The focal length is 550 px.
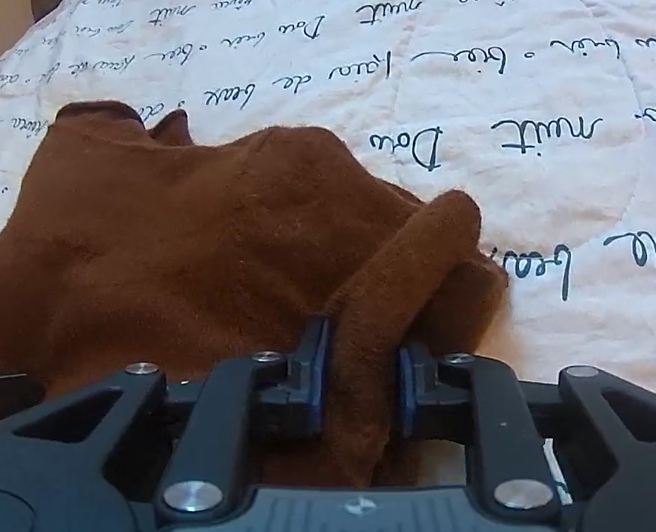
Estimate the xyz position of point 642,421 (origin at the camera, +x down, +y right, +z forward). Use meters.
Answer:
(0.024, 0.045, 0.071)

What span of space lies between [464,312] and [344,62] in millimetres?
206

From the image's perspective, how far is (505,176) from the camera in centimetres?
20.7

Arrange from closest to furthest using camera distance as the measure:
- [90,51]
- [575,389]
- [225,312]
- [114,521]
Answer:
[114,521] < [575,389] < [225,312] < [90,51]

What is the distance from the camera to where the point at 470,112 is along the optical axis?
0.239 meters

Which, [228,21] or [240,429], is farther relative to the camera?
[228,21]

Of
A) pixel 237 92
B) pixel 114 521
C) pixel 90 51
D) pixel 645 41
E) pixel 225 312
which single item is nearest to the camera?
pixel 114 521

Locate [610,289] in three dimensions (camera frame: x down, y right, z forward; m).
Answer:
(0.009, 0.087, 0.159)

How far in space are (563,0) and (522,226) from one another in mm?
171

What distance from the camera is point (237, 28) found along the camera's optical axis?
0.382 metres

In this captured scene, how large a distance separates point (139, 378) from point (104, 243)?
11.2 cm

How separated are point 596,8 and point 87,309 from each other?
285 millimetres

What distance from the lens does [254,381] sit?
91 millimetres

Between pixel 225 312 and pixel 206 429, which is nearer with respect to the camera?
pixel 206 429

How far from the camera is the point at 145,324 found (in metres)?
0.166

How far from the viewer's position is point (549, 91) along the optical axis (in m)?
0.230

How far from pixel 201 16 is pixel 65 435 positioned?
413mm

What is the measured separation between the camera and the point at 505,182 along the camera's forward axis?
0.674 feet

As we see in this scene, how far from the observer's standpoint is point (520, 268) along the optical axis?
0.585ft

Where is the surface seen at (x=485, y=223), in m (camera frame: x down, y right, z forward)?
(-0.015, 0.056, 0.197)

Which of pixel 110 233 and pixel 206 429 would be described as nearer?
pixel 206 429

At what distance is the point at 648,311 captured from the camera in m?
0.149

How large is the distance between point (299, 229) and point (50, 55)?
44.5 cm
